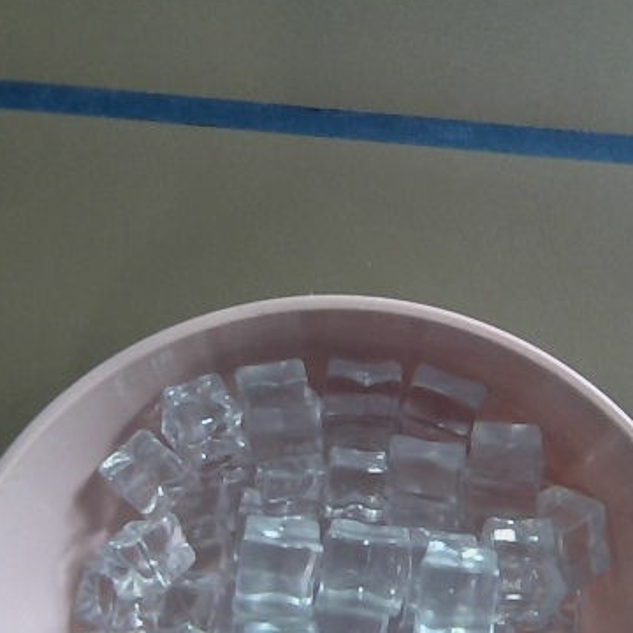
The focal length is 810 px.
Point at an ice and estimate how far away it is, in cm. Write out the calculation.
Location: (456, 582)
Opposite edges: (413, 593), (496, 599)
Size in the image = sqrt((496 - 413)**2 + (599 - 593)**2) = 83 px
Actual size ~ 2.5 cm
Depth = focal length * actual size / size in the image = 810 * 2.5 / 83 = 24.4 cm
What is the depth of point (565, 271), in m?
0.29
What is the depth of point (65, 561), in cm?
24.7
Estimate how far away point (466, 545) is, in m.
0.24
